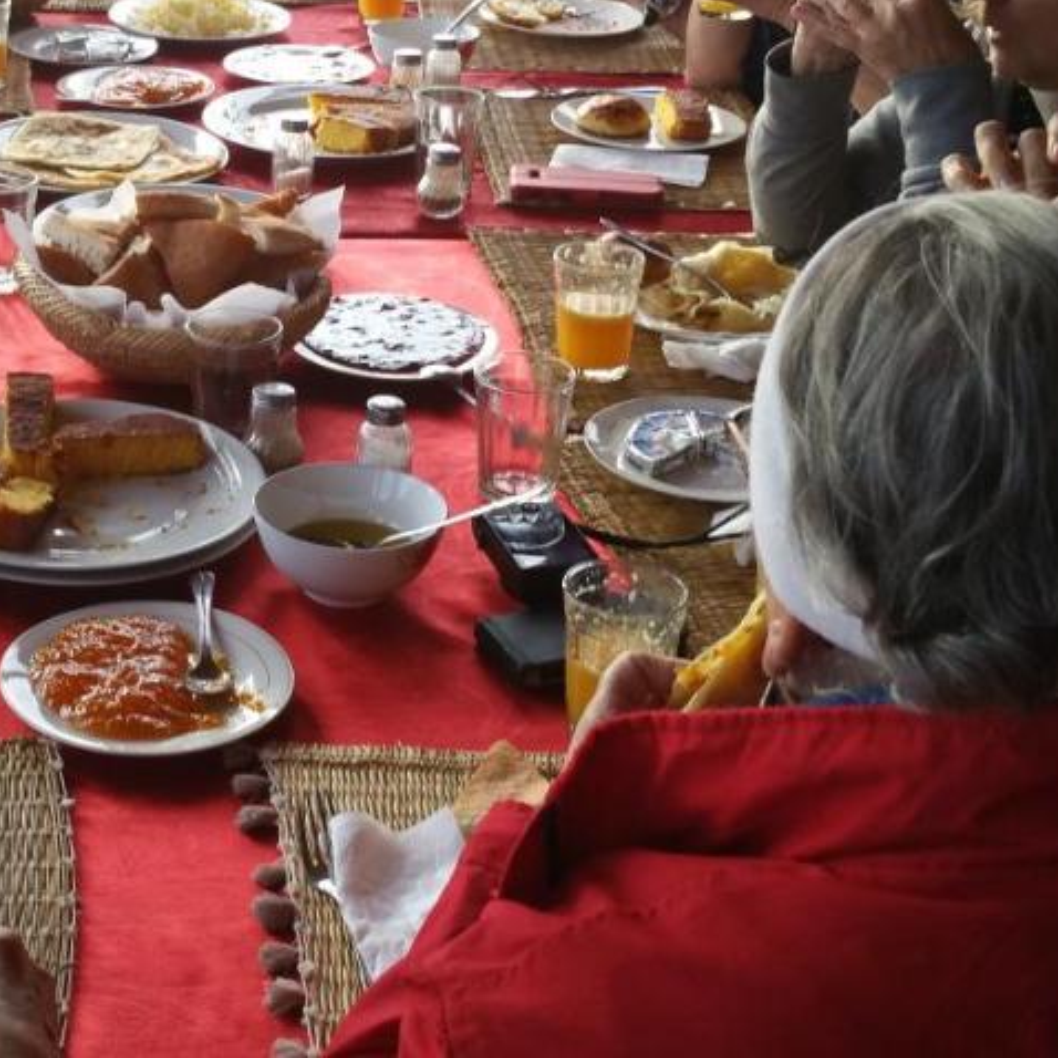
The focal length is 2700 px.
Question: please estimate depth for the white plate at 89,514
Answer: The z-distance from the camera to the white plate at 89,514 is 2.09 m.

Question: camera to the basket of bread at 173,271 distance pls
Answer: From the viewpoint of this photo, the basket of bread at 173,271 is 2.35 m away.

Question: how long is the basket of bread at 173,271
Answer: In real life, the basket of bread at 173,271 is about 0.27 m long.

